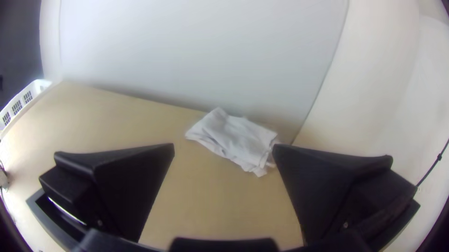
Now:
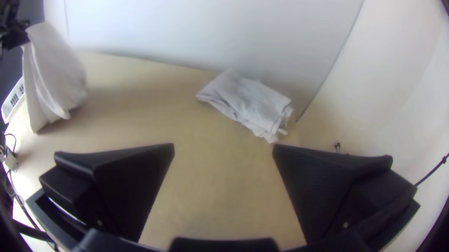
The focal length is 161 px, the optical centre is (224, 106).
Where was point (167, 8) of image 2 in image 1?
[156, 45]
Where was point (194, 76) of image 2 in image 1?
[183, 115]
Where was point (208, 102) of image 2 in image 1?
[197, 140]
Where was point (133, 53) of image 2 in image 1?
[123, 89]
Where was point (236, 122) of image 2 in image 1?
[225, 159]
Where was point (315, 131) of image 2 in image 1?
hidden
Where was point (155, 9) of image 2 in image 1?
[144, 46]
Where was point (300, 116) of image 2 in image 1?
hidden
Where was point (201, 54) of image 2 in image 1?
[188, 92]
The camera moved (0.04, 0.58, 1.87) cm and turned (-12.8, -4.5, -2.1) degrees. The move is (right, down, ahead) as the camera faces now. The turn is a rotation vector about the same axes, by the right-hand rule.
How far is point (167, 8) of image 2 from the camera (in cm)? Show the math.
In image 1: (156, 45)
Lens distortion: too large to triangulate
Estimated depth ~ 60.6 cm
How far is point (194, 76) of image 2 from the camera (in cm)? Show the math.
In image 1: (183, 115)
Lens distortion: small
With the camera's turn undone = (183, 115) rotated by (12.8, 4.5, 2.1) degrees = (196, 78)
Shift in x = 196 - 194 = 2 px, too small to triangulate
Estimated depth ~ 58.3 cm
